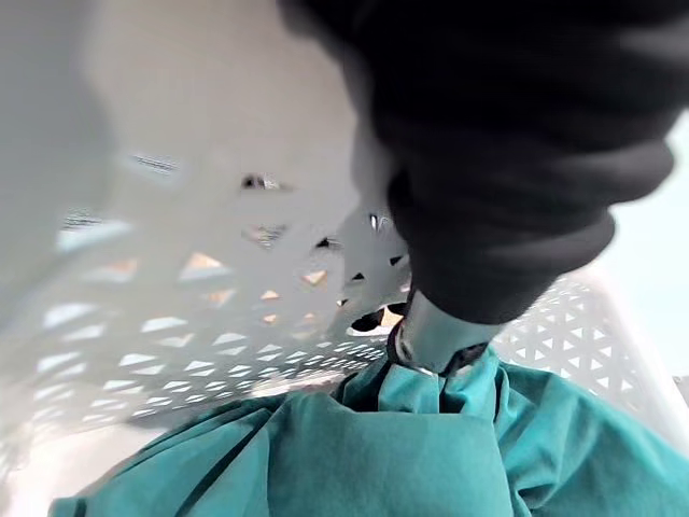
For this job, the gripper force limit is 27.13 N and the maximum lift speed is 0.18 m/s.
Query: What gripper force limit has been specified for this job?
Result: 27.13 N
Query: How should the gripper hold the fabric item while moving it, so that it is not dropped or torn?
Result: Firmly but gently, without yanking
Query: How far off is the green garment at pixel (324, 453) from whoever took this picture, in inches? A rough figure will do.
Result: approximately 3 inches
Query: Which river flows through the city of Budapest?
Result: The Danube
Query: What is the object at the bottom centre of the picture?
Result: It is a piece of teal-green fabric, apparently a garment.
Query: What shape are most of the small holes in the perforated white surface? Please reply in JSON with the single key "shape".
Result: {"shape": "triangle"}
